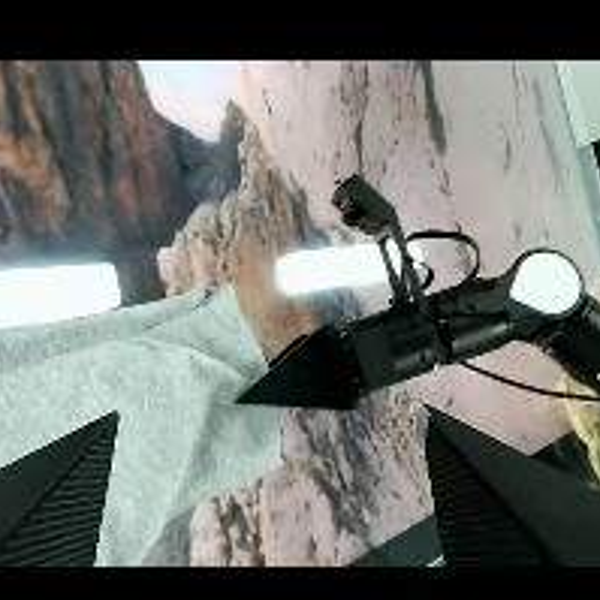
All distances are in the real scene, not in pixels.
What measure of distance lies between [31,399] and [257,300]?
0.221m

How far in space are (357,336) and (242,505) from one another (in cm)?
15.5

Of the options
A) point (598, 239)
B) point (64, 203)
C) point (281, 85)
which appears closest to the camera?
point (64, 203)

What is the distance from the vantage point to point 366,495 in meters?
0.648

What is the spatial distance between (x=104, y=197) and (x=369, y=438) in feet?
1.069

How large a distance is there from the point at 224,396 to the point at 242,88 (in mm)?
284

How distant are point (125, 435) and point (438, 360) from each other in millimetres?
233

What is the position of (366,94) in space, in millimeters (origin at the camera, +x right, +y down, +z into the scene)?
(71, -221, 792)

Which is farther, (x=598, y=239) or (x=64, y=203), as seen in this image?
(x=598, y=239)

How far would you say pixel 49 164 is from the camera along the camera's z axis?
494mm

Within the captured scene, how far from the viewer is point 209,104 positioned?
0.621m

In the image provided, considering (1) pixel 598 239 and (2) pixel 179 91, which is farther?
(1) pixel 598 239

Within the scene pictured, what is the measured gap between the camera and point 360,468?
0.652 meters

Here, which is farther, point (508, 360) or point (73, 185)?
point (508, 360)

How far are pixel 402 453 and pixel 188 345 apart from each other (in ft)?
0.879

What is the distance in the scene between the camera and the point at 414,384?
74.5cm

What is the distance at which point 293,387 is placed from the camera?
1.768ft

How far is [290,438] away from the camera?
59.4 cm

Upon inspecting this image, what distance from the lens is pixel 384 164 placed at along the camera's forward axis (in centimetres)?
79.3

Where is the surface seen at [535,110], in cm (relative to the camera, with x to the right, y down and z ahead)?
(34.8, -28.1, 110.2)

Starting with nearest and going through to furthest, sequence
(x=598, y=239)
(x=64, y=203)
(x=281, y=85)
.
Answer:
1. (x=64, y=203)
2. (x=281, y=85)
3. (x=598, y=239)

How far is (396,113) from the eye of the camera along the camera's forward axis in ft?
2.724

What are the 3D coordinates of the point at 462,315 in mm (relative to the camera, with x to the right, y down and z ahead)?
(120, 11, 543)
